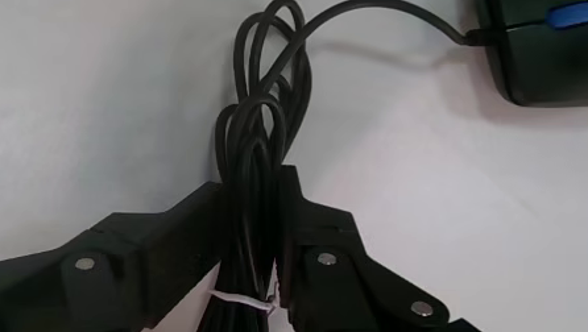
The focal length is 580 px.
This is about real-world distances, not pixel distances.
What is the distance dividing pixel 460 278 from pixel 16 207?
0.150 meters

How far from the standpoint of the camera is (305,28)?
193mm

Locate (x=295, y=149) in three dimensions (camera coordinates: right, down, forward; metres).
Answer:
(0.000, -0.005, 0.194)

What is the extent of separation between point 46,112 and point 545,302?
0.609 feet

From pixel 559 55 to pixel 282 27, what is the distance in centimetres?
9.5

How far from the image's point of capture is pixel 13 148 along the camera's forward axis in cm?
16.2

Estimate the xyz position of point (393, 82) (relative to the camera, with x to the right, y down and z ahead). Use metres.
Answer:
(0.034, -0.030, 0.211)

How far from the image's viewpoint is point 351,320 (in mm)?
98

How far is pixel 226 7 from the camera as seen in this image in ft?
0.626

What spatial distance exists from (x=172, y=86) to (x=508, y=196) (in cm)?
12.9

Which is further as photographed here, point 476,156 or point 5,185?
point 476,156

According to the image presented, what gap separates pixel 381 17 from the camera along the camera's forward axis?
0.696 feet

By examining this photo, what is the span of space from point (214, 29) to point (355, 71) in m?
0.052

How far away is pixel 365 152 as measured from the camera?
0.666 ft

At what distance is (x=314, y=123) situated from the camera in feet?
0.648

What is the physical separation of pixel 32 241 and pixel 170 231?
0.061 metres

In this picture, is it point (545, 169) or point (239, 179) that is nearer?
point (239, 179)

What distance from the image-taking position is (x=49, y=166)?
0.541 ft

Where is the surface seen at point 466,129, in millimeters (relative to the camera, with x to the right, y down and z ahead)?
(61, -13, 219)

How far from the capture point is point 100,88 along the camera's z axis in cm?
17.2
